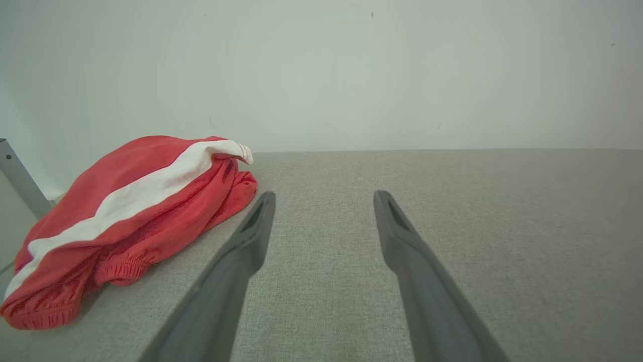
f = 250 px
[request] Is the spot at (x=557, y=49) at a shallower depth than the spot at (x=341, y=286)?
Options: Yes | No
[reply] No
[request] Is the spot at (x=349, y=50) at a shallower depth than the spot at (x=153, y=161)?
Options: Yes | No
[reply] No
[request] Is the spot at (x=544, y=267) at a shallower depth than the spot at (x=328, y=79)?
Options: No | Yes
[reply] Yes
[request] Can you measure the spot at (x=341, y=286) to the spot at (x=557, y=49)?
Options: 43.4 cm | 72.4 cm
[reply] 72.4 cm
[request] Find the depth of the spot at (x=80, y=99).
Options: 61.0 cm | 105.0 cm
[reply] 61.0 cm
